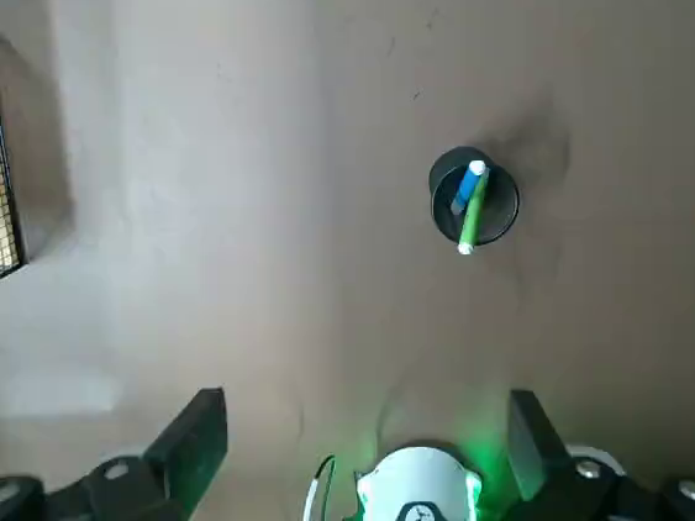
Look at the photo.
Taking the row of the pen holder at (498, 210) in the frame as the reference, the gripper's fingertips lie below it.
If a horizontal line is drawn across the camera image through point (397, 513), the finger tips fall above it.
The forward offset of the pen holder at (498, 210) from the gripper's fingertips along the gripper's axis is 35 centimetres.
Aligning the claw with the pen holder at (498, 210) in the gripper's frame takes 11 centimetres right and 3 centimetres up.
